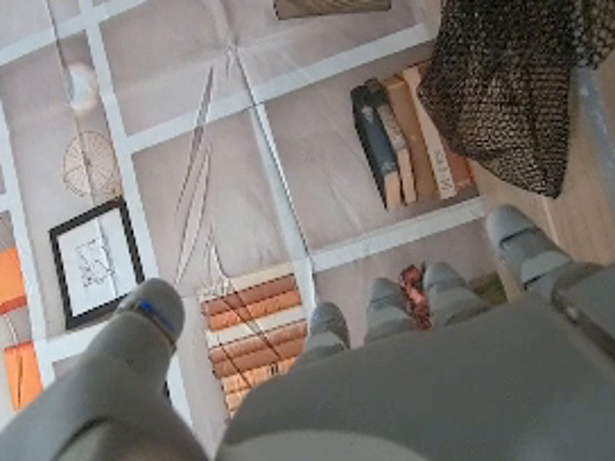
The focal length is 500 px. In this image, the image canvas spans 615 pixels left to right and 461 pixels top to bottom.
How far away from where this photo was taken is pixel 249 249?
51.4cm

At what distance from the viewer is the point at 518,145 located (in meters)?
0.29

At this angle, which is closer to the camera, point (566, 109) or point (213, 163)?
point (566, 109)

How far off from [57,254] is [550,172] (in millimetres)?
486

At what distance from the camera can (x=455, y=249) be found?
19.55 inches

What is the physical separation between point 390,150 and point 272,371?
23.4 cm

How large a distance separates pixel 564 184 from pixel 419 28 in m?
0.27

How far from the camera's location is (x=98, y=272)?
1.751ft

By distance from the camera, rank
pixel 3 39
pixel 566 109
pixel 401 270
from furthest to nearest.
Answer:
pixel 3 39, pixel 401 270, pixel 566 109

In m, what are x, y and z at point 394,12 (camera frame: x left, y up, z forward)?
(-0.087, 0.205, 0.510)

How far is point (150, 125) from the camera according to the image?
1.761 feet

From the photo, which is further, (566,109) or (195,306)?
(195,306)

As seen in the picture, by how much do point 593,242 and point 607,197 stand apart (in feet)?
0.12

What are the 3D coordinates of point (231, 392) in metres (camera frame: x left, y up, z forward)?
(0.078, -0.149, 0.509)

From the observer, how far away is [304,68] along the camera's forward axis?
1.697 ft

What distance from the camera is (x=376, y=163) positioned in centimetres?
50.5

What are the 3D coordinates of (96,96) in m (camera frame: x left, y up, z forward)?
(0.240, 0.140, 0.549)

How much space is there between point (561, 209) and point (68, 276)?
475 millimetres

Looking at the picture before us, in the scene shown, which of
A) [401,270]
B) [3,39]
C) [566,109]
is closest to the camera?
[566,109]

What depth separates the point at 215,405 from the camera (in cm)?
51.0

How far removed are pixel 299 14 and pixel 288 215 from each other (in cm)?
19.5

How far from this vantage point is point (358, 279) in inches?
19.77
